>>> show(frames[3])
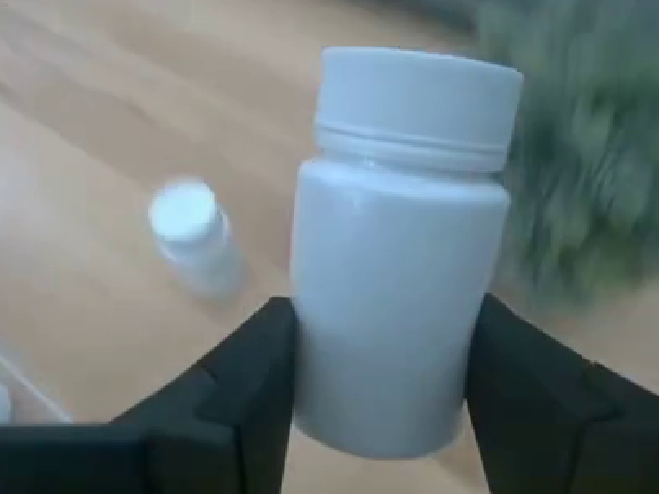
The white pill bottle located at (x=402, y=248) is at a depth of 8.3 cm.
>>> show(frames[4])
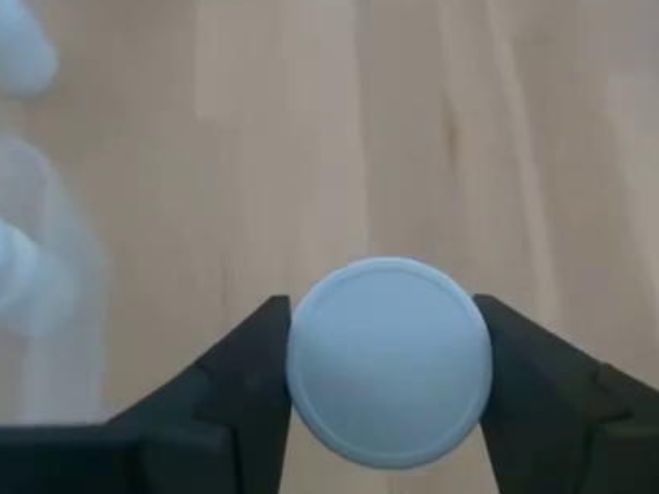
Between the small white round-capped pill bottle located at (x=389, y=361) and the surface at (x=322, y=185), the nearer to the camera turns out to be the small white round-capped pill bottle located at (x=389, y=361).
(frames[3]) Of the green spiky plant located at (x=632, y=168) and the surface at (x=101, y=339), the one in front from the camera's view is the green spiky plant located at (x=632, y=168).
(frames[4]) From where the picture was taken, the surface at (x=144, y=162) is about 28.1 cm away.
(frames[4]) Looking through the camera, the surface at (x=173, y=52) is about 30.4 cm away.
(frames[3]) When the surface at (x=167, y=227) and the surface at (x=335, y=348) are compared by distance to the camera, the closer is the surface at (x=335, y=348).
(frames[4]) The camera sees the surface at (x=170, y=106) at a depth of 29.2 cm.
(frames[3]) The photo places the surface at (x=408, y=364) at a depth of 8.9 cm.
